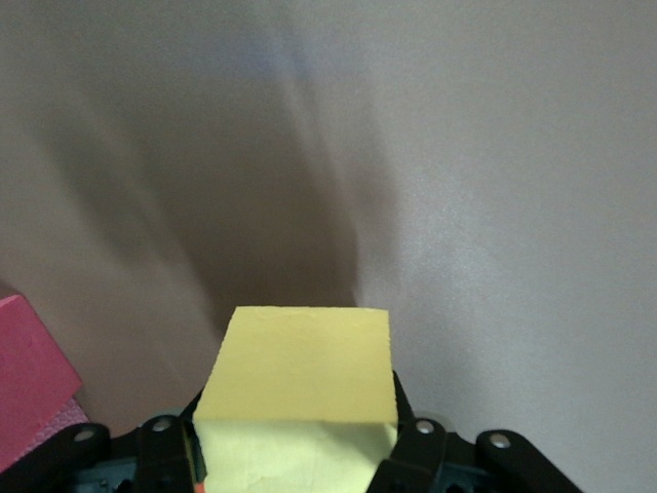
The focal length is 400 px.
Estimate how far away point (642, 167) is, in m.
0.170
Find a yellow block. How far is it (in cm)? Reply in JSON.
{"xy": [295, 415], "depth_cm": 10.9}
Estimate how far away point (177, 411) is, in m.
0.225
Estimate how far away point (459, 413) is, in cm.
22.1
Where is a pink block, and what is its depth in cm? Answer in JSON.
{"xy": [39, 380], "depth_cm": 19.7}
